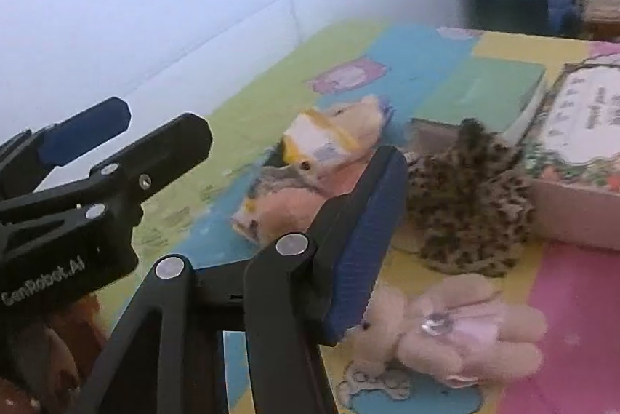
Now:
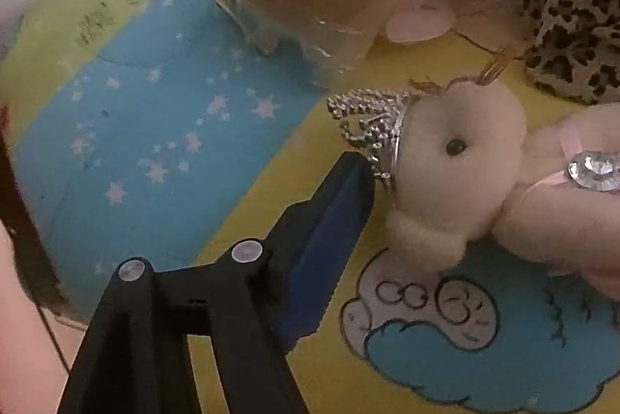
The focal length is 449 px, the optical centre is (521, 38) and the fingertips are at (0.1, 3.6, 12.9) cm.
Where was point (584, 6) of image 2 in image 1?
[449, 220]
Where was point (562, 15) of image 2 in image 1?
[435, 228]
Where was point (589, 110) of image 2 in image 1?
[443, 280]
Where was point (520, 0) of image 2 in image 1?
[414, 220]
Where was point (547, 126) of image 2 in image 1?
[417, 299]
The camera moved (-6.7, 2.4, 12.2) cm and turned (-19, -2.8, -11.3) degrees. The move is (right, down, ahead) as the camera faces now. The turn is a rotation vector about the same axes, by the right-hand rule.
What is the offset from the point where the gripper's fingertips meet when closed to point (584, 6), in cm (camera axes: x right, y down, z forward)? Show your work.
In image 1: (449, 220)
Lens distortion: too large to triangulate
Estimated depth ~ 15.9 cm
Right of the camera = (x - centre x) * depth / focal length = (584 - 521) * 15.9 / 449 = 2.2 cm
Down from the camera = (y - centre y) * depth / focal length = (6 - 38) * 15.9 / 449 = -1.1 cm
From the fingertips = (right, down, depth) - fingertips = (2.2, -1.1, 15.9) - (0.1, 3.6, 12.9) = (2.1, -4.7, 3.0) cm
Between the fingers? no
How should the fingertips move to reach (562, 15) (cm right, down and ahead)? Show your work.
In image 1: (435, 228)
Lens distortion: too large to triangulate
Estimated depth ~ 15.7 cm
Right of the camera = (x - centre x) * depth / focal length = (562 - 521) * 15.7 / 449 = 1.4 cm
Down from the camera = (y - centre y) * depth / focal length = (15 - 38) * 15.7 / 449 = -0.8 cm
From the fingertips = (right, down, depth) - fingertips = (1.4, -0.8, 15.7) - (0.1, 3.6, 12.9) = (1.3, -4.4, 2.8) cm
Between the fingers? no
